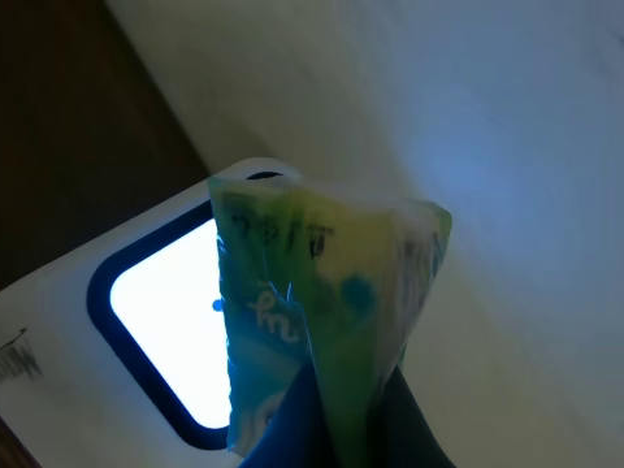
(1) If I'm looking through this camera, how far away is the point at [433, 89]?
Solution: roughly 17.3 cm
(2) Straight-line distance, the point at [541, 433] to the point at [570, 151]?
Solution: roughly 14.5 cm
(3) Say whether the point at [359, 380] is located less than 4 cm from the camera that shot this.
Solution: no
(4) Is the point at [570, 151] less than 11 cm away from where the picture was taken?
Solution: no
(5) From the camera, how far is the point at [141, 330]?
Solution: roughly 13.7 cm
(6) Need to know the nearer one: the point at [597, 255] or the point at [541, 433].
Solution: the point at [597, 255]
